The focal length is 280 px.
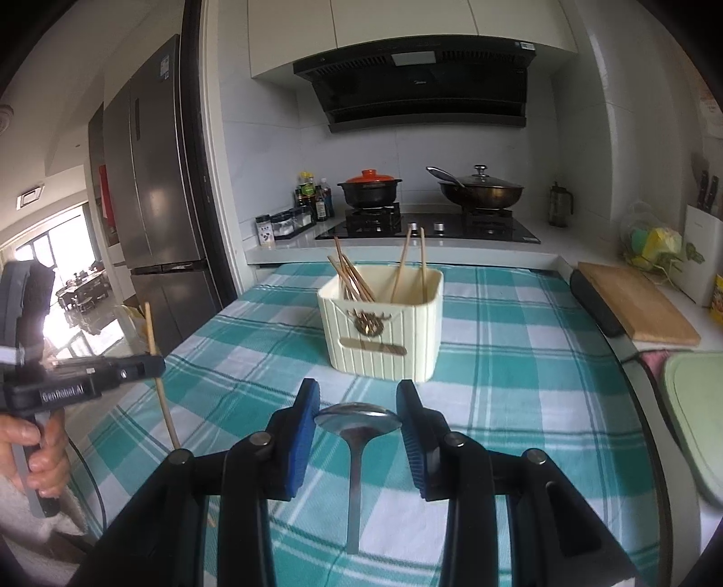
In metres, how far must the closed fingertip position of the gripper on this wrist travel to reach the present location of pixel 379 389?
0.26

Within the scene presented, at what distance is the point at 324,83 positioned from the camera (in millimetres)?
860

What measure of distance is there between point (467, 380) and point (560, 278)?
499 mm

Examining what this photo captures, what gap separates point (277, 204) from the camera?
110.6cm

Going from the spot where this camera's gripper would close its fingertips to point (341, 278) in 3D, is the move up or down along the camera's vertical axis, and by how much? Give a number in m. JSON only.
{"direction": "up", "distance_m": 0.088}

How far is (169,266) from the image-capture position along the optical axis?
3.487ft

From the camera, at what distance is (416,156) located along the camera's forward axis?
1110 mm

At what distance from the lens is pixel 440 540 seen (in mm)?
183

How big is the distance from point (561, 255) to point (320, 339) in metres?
0.67

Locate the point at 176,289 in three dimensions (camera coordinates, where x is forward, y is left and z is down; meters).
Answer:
(1.105, 0.841, -0.104)

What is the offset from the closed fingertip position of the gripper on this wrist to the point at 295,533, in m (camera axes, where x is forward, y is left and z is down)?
(0.073, 0.061, 0.180)

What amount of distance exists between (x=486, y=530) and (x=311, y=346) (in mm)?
460

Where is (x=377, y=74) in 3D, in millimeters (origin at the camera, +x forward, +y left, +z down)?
(799, -86, -941)

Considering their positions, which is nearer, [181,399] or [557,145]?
[181,399]

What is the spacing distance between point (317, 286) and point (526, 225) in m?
0.86

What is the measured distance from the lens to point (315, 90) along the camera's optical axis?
89.3 cm

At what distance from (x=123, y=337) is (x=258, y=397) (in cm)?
216.8

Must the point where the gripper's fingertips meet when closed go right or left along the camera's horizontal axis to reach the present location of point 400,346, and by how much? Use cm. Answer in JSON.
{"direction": "right", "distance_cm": 5.6}

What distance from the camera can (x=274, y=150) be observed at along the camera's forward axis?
102.7cm

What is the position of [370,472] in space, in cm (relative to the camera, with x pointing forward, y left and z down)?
(26.6, -1.5, 17.4)

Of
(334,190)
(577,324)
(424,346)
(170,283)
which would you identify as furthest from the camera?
(334,190)

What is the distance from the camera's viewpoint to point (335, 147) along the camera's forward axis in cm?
119.6

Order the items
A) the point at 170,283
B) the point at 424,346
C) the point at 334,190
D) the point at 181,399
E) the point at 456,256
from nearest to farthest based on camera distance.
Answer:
the point at 424,346 < the point at 181,399 < the point at 456,256 < the point at 170,283 < the point at 334,190

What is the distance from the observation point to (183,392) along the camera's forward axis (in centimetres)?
39.8

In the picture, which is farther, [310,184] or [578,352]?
[310,184]

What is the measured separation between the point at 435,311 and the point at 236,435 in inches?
12.11

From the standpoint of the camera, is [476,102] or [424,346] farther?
[476,102]
